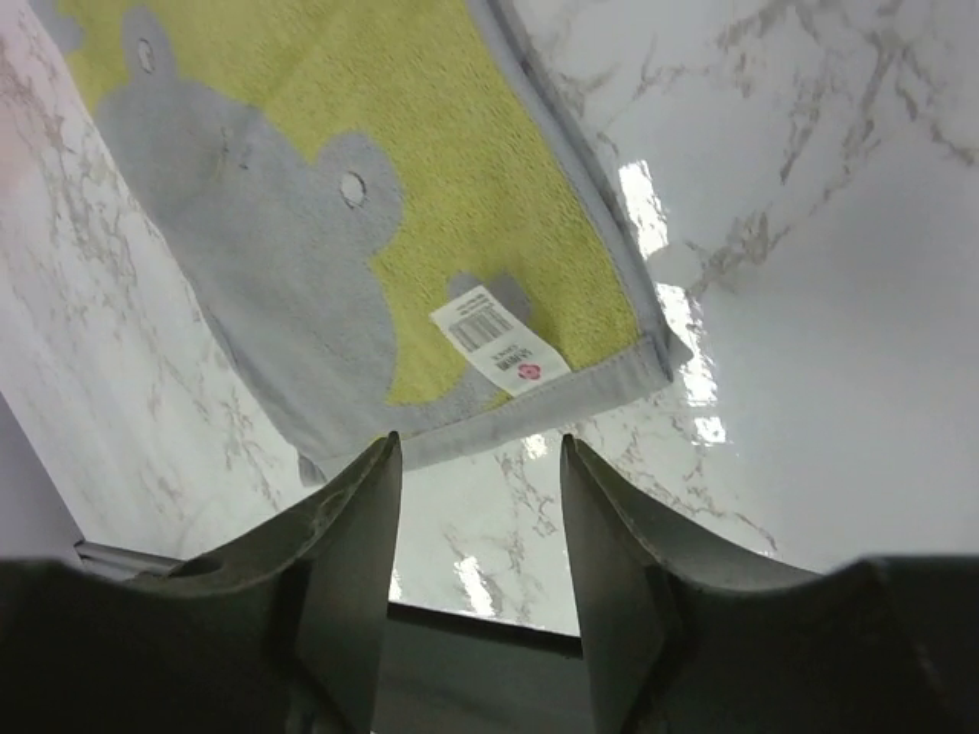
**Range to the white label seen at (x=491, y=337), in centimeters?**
23 centimeters

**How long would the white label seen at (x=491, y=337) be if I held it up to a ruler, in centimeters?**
5 centimeters

